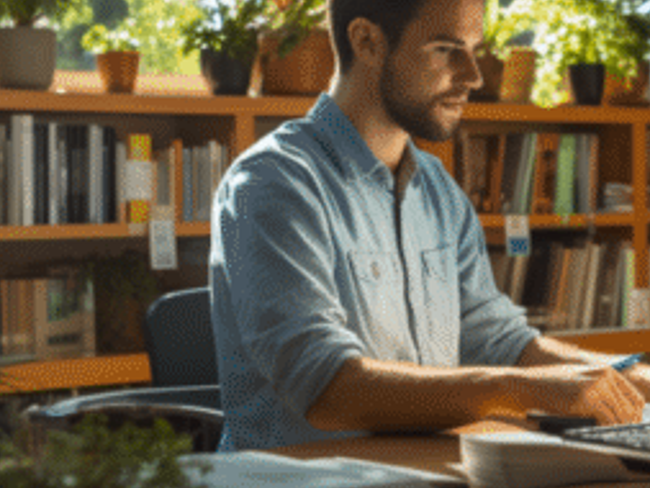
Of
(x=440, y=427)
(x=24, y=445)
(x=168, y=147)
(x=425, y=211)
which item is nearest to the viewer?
(x=24, y=445)

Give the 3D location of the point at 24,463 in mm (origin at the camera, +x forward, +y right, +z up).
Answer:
(979, -175, -130)

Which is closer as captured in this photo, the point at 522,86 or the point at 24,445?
the point at 24,445

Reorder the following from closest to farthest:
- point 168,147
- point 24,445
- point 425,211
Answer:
1. point 24,445
2. point 425,211
3. point 168,147

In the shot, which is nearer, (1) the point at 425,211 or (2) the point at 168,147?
(1) the point at 425,211

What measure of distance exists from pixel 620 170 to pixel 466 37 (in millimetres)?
2147

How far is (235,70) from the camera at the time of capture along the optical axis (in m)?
3.79

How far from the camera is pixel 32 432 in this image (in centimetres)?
108

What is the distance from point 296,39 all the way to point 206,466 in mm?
2727

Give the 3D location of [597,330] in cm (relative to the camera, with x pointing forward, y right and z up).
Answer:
(424, 74, -24)

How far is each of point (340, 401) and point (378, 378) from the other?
0.20 ft

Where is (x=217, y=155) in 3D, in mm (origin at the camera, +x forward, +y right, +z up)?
(3843, -252, 215)

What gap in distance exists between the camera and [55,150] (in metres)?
3.72

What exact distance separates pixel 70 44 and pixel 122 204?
29.3 inches

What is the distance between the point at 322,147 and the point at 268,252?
0.31 metres

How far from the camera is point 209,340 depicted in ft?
8.73

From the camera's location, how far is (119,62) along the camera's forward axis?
3.77 m

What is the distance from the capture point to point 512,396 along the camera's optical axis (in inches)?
72.8

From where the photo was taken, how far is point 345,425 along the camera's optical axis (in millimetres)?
1921

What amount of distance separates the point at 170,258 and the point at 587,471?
89.5 inches

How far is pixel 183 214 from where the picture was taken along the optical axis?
384 centimetres

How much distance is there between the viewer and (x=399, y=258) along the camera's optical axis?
2345mm
